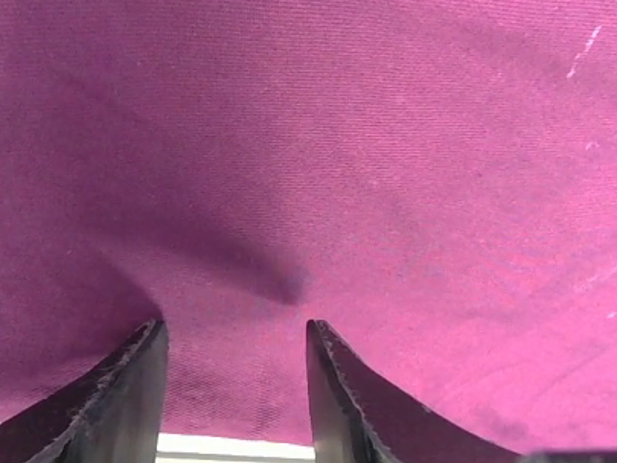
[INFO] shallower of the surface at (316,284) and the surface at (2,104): The surface at (2,104).
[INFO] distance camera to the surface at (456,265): 17 cm.
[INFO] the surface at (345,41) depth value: 11 cm.
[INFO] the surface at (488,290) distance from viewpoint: 18 cm.
